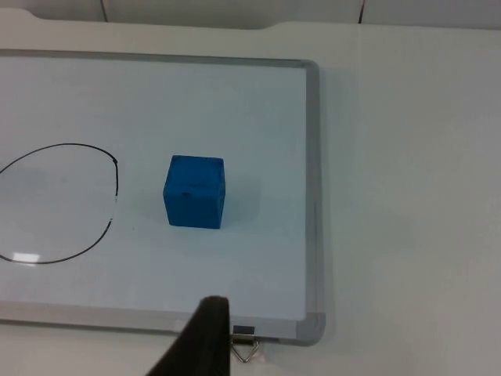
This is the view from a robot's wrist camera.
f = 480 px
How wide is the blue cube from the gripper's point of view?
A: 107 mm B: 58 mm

B

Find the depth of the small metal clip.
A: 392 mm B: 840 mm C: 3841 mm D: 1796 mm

A

